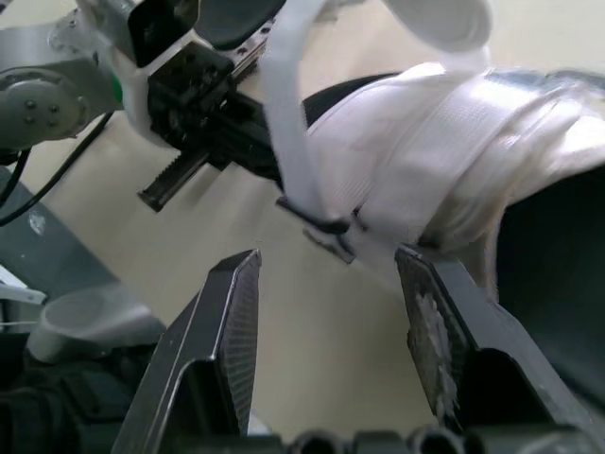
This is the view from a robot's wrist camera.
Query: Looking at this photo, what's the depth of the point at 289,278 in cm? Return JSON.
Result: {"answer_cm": 18.9}
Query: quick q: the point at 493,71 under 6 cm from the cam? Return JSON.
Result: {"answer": false}
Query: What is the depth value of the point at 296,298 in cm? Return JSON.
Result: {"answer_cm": 18.4}
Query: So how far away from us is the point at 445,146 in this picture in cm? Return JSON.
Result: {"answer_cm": 10.5}
